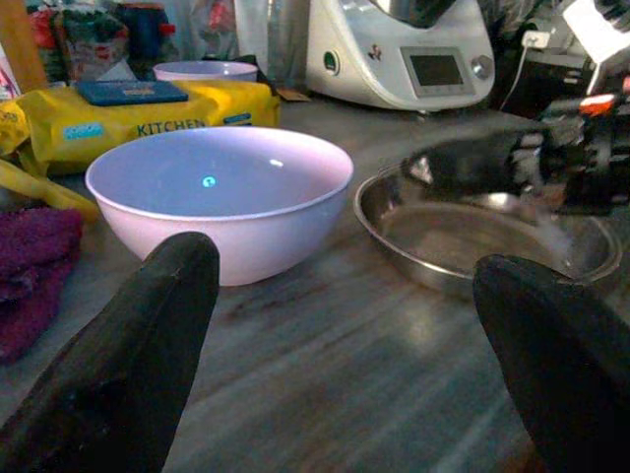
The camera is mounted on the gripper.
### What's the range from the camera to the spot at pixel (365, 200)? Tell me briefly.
Depth: 271 mm.

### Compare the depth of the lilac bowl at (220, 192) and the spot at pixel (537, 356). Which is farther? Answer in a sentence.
That would be the lilac bowl at (220, 192).

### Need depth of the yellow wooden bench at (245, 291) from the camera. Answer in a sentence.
There isn't a yellow wooden bench in this view.

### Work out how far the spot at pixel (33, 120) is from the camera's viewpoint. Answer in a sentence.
Its depth is about 294 mm.

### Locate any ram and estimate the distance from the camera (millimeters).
I don't see any ram in this image.

